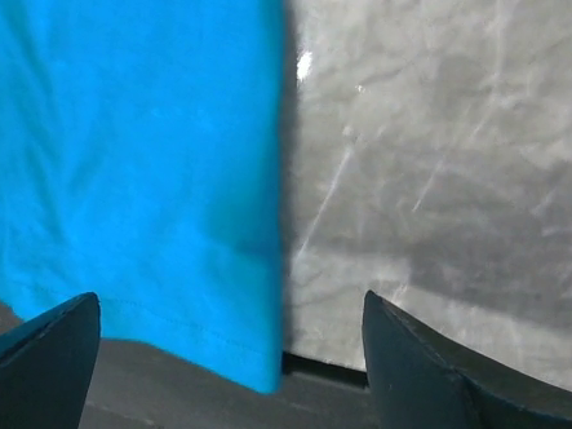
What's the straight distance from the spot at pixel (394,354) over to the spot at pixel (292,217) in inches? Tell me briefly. Looks like 2.5 in.
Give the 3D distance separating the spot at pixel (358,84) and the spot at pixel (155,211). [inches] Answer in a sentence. They're about 3.4 in apart.
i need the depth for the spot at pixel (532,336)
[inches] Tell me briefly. Somewhere near 6.1 in.
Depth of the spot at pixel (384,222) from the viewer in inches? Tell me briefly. Maybe 6.1 in.
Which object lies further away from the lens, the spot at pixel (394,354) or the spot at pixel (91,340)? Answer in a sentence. The spot at pixel (91,340) is farther.
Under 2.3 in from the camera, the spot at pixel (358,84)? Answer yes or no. no
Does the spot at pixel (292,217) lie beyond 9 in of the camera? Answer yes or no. no
